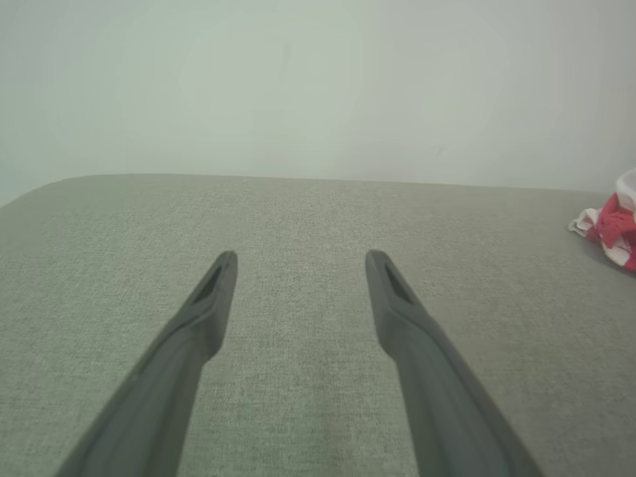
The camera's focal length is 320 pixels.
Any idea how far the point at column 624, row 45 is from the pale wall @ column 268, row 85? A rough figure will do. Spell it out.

fifty-six centimetres

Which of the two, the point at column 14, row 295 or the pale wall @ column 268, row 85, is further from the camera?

the pale wall @ column 268, row 85

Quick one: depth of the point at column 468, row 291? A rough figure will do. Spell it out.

twenty-three centimetres

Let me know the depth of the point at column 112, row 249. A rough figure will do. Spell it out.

twenty-five centimetres

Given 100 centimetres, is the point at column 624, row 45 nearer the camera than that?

yes

